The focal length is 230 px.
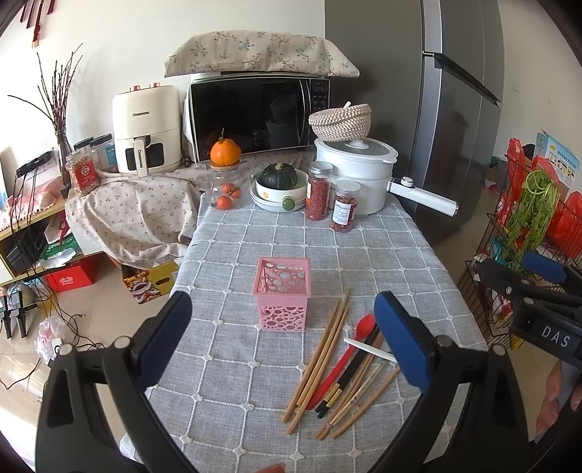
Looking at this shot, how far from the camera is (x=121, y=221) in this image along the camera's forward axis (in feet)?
1.876

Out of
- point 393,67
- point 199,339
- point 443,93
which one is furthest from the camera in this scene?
point 393,67

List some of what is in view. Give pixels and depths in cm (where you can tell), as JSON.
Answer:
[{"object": "grey checked tablecloth", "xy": [254, 249], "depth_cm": 49.9}, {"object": "white spoon", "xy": [370, 349], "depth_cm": 29.9}, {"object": "squash", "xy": [281, 182], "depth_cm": 58.7}, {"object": "pink perforated holder", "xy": [282, 293]}, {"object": "red spoon", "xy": [348, 353], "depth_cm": 30.6}]

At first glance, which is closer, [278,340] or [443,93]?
[278,340]

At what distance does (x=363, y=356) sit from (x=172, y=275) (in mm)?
675

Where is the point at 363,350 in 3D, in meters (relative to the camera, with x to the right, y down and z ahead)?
(0.113, 0.176, 0.310)

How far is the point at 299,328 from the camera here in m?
0.336

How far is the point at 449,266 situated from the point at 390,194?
0.512m

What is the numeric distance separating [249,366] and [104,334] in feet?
2.228

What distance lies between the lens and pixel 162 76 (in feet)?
2.008

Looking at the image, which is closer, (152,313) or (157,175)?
(157,175)

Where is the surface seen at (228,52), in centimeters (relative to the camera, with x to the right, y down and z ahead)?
(-15.9, -48.1, 44.0)

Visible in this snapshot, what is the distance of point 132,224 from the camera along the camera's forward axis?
59.1 cm

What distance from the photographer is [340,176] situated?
54.3 cm

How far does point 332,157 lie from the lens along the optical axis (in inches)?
20.84

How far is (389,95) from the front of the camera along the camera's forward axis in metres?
0.619

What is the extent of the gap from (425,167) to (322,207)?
14.60 inches

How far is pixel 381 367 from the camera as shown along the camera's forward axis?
283 millimetres
